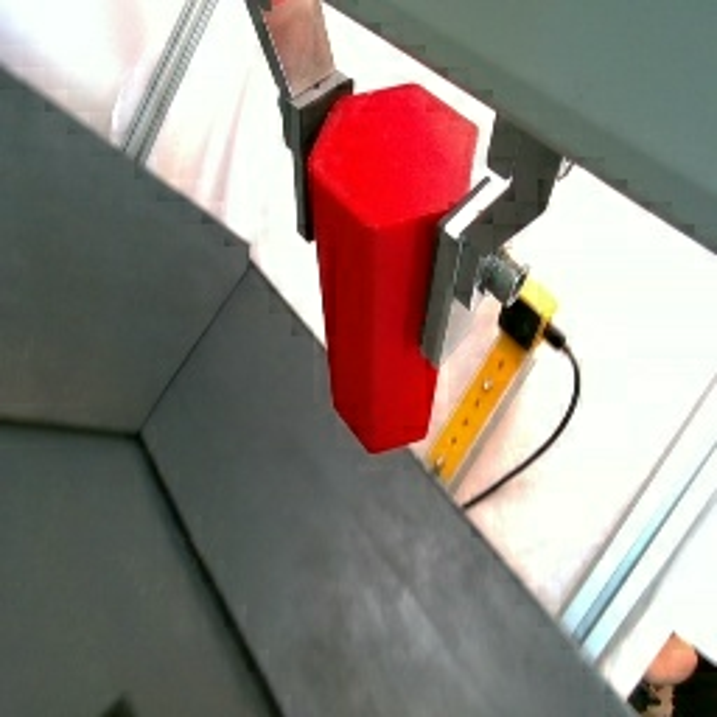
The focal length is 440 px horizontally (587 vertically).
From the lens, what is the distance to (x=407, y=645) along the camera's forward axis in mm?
340

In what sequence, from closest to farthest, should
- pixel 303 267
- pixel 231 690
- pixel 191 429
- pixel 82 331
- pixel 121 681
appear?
pixel 121 681
pixel 231 690
pixel 82 331
pixel 191 429
pixel 303 267

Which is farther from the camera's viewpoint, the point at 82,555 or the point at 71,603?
the point at 82,555

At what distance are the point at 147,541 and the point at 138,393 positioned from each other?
120 millimetres

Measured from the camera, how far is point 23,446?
1.076 feet

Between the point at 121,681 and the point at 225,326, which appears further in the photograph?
the point at 225,326

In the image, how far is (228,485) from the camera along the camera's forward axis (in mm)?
399

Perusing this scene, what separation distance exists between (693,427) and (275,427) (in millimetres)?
387

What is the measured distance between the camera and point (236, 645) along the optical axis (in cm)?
33.8

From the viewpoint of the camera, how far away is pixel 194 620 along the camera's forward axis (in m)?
0.33

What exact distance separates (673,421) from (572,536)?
0.13m

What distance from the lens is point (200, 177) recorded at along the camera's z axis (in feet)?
2.58

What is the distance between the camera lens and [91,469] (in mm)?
361

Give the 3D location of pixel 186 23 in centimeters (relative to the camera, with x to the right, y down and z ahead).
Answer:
(-31.5, -48.8, 83.6)

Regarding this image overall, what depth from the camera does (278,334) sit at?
50.6 cm

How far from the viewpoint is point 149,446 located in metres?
0.41

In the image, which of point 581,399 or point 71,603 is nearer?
point 71,603

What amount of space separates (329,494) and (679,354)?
0.37 meters

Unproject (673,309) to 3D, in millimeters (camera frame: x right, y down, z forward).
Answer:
(334, -40, 448)

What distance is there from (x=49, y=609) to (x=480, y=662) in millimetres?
300

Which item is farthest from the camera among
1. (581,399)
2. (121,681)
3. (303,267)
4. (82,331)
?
(303,267)

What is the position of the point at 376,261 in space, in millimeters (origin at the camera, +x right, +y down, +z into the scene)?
(7, -19, 115)

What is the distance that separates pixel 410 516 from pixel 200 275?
1.001 feet
